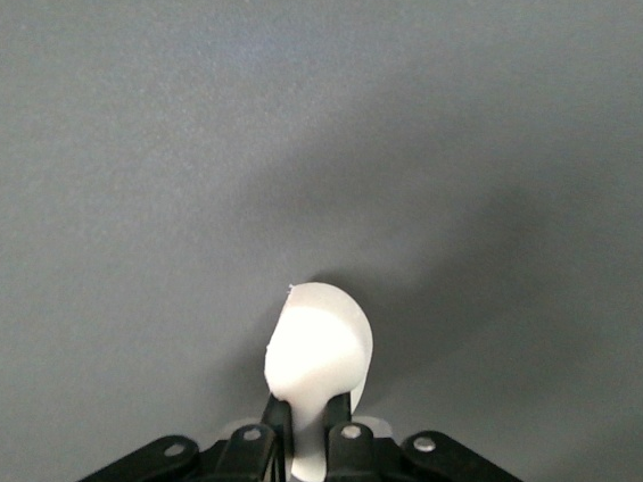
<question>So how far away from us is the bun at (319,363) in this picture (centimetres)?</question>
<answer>14.2cm</answer>
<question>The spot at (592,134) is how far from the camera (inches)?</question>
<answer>6.6in</answer>
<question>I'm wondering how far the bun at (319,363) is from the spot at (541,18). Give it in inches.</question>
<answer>5.8in</answer>
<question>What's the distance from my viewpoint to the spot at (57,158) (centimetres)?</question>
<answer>16.6cm</answer>
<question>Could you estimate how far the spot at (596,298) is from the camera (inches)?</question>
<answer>7.0in</answer>
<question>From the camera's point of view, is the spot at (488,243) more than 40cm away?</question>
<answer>no</answer>
